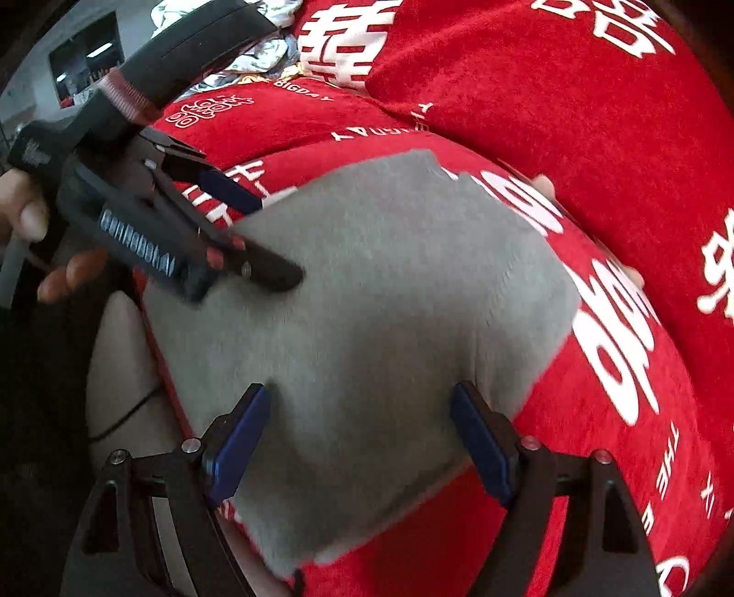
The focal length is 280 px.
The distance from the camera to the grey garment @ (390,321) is thirteen centimetres.
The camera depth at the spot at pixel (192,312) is fourteen centimetres.
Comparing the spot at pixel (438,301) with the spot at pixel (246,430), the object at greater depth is the spot at pixel (438,301).
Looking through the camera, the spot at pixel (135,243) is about eight centimetres away.
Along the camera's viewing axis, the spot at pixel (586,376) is seventeen centimetres out.
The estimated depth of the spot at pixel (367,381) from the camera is twelve centimetres.
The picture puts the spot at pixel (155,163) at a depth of ten centimetres.
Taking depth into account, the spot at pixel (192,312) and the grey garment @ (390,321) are eleven centimetres apart.
